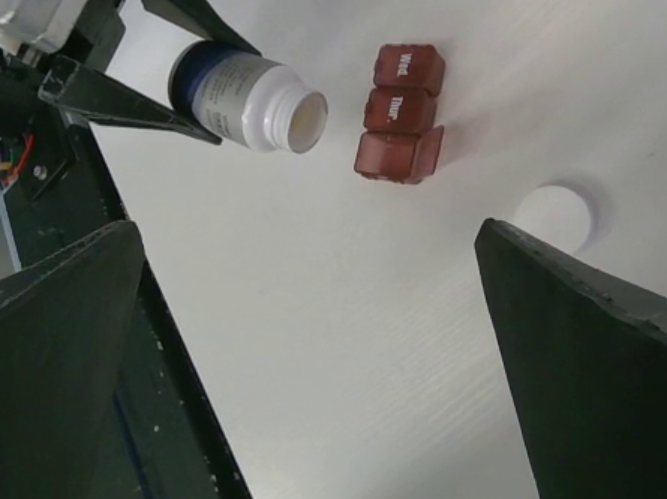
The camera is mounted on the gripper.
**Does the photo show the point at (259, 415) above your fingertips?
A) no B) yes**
A)

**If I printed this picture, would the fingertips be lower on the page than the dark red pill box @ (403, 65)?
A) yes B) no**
A)

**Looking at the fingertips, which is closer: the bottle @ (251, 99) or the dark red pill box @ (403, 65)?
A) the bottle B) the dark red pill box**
A)

